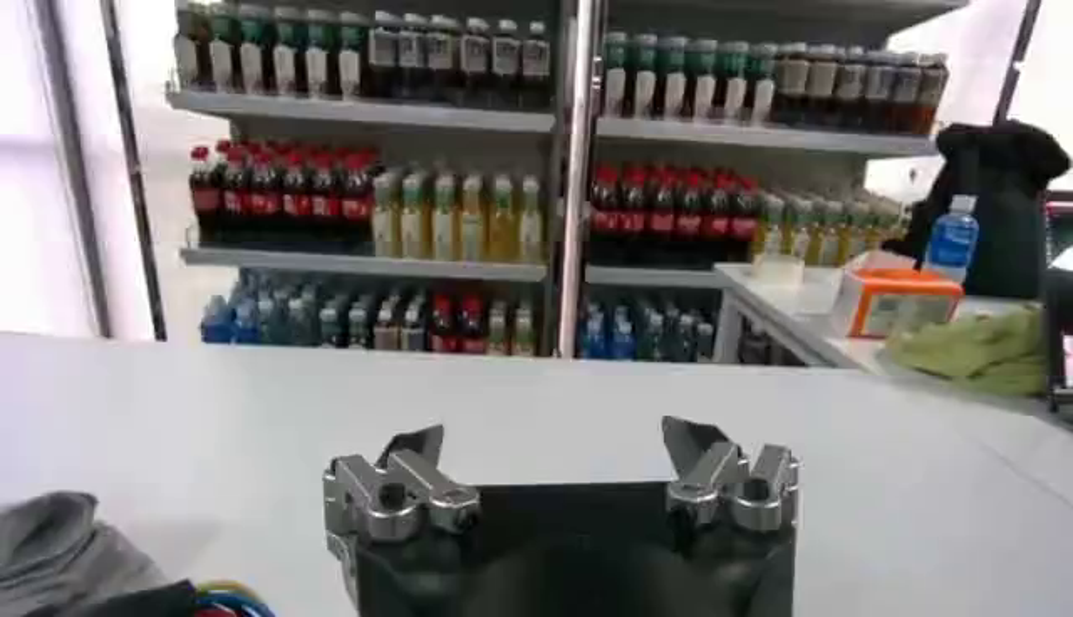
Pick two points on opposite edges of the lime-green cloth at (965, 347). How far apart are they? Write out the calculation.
Physical span ≈ 9.0 cm
Edges: (962, 318), (971, 388)
Apparent span = √((971 − 962)² + (388 − 318)²) = 71 px
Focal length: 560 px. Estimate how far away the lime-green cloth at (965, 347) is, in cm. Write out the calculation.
Depth = focal length × physical span / apparent span = 560 × 9.0 / 71 = 71.0 cm
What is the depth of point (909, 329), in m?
0.816
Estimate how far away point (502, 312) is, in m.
1.487
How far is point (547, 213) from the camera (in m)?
1.371
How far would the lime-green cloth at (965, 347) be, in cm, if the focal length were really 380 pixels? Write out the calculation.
Depth = focal length × physical span / apparent span = 380 × 9.0 / 71 = 48.2 cm
